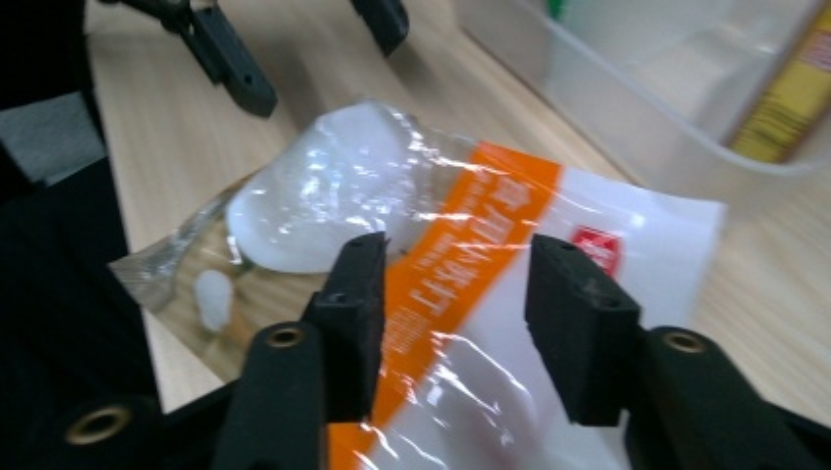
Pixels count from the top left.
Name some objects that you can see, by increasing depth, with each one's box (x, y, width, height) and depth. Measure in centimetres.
yellow box: [731, 4, 100, 159], 14.8 cm
clear plastic bin: [455, 0, 376, 213], 23.7 cm

